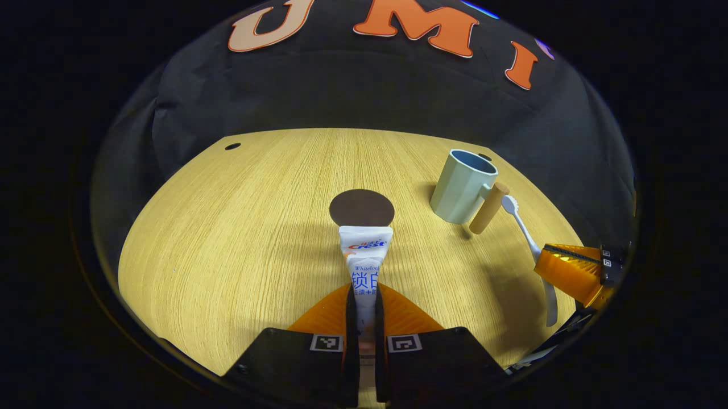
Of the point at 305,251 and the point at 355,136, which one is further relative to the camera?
the point at 355,136

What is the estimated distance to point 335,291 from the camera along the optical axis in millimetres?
127

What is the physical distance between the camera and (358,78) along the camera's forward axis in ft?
1.531

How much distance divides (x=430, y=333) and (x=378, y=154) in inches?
18.42

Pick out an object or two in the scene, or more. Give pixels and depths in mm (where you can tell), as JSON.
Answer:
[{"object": "wooden desktop", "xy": [227, 238], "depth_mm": 210}, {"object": "toothbrush", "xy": [525, 230]}, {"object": "toothpaste", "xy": [364, 258], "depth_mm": 142}, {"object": "coaster", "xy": [362, 208], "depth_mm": 287}]

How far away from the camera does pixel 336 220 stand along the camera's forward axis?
0.262 m

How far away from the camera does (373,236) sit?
0.478 feet

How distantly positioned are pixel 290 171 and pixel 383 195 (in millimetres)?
204

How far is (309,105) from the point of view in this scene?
1.780 feet

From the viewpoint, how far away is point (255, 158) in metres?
0.408

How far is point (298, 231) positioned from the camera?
0.784 feet

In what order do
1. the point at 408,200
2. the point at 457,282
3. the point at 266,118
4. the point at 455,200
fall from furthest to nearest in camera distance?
the point at 266,118, the point at 408,200, the point at 455,200, the point at 457,282

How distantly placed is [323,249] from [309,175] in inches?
7.87

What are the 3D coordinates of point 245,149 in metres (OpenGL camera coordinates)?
(-0.375, 0.217, -0.458)

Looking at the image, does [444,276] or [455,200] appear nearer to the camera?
[444,276]

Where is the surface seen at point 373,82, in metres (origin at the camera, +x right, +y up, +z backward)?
(0.030, 0.499, -0.482)

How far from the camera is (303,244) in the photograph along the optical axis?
222 millimetres

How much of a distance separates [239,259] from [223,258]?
2.8 centimetres
